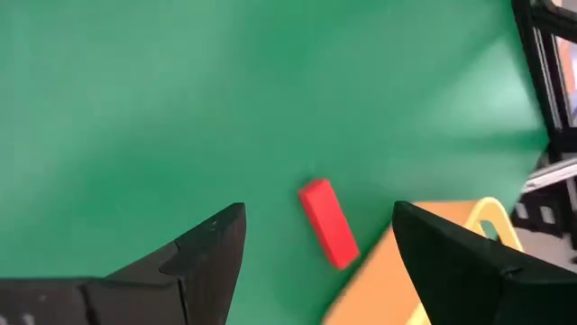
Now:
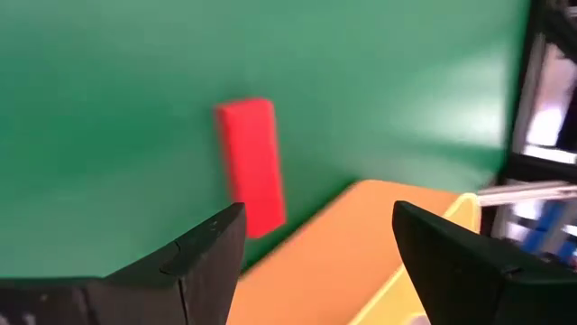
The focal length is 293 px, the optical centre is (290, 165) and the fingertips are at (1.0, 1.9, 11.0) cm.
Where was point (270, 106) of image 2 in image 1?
[329, 183]
